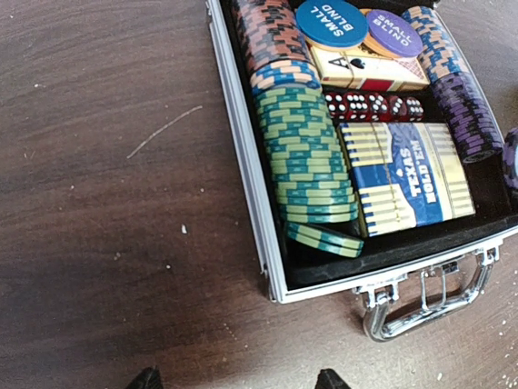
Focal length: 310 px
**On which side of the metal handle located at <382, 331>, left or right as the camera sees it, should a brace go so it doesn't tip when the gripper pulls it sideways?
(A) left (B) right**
(A)

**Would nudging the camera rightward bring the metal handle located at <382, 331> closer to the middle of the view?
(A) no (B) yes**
(B)

